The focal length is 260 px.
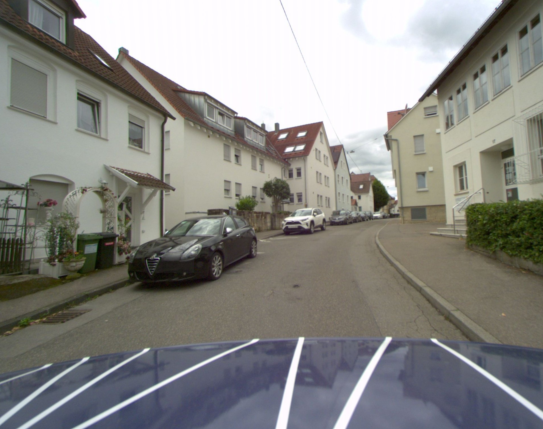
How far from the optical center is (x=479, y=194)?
9.72 metres

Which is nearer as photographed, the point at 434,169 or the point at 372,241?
the point at 372,241

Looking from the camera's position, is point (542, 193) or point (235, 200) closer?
point (542, 193)

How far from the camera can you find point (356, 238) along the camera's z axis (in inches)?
524

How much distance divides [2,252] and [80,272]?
1755 mm

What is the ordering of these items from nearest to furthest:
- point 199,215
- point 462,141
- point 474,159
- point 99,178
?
point 99,178 < point 474,159 < point 462,141 < point 199,215

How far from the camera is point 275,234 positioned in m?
16.6

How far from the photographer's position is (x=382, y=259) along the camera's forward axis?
739cm

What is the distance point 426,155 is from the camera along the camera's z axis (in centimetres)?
1824

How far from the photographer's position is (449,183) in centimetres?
1208

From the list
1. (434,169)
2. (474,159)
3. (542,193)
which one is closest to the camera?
(542,193)

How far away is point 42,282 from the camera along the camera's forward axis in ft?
20.2

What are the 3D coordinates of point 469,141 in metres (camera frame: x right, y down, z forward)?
(8.65, -3.17, 10.22)

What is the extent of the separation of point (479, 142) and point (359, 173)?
192ft

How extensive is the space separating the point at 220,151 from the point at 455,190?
15.0 metres

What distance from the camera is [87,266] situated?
6.70 m

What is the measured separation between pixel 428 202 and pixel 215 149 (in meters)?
16.2

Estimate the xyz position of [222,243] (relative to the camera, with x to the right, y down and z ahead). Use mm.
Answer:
(-1144, 700, 6447)

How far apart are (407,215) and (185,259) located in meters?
18.4

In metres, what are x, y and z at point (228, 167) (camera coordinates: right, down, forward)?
(-3.06, -3.50, 19.75)

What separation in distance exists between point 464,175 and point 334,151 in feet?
101

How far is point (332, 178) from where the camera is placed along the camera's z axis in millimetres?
35127
